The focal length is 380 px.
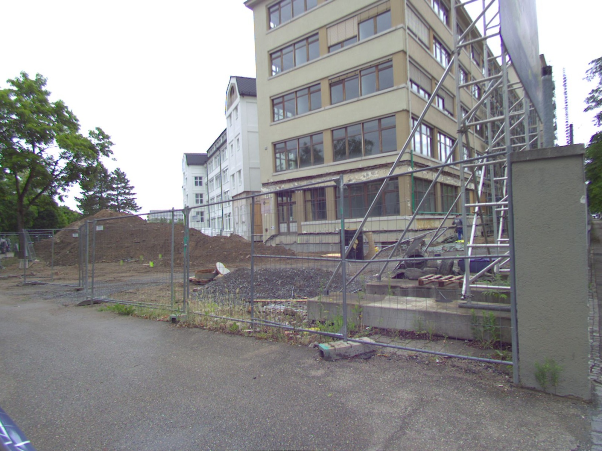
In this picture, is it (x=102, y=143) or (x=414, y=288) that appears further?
(x=102, y=143)

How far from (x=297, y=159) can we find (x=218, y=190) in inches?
1772

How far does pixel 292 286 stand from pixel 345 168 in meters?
19.8

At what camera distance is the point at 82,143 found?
23790 mm

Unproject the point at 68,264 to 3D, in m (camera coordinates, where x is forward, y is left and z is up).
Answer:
(22.16, 13.98, -2.30)

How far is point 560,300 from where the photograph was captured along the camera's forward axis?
5467mm

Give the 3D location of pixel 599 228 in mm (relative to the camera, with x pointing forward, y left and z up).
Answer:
(2870, -2227, -19)

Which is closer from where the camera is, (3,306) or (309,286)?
(309,286)

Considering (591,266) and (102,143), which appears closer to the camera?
(591,266)

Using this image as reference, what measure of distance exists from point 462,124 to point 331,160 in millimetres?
23746

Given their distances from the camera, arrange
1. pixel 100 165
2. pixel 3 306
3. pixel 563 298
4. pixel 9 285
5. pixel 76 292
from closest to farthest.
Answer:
1. pixel 563 298
2. pixel 3 306
3. pixel 76 292
4. pixel 9 285
5. pixel 100 165

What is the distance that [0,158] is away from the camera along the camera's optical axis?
24.5 metres

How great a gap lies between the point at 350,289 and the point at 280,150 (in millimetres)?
26008

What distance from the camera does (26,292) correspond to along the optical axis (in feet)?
40.7

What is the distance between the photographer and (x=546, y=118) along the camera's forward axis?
3150mm

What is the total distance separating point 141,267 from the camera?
1952cm

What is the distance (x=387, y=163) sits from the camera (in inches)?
1002

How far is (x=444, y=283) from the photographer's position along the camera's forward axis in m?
6.57

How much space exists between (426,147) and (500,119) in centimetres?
2528

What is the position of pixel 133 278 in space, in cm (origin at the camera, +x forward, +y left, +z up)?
(1540, 698, -215)

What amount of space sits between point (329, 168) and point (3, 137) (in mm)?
21940

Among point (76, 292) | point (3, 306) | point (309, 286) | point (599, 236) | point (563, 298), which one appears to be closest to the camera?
point (599, 236)

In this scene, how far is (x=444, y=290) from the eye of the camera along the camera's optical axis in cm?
645
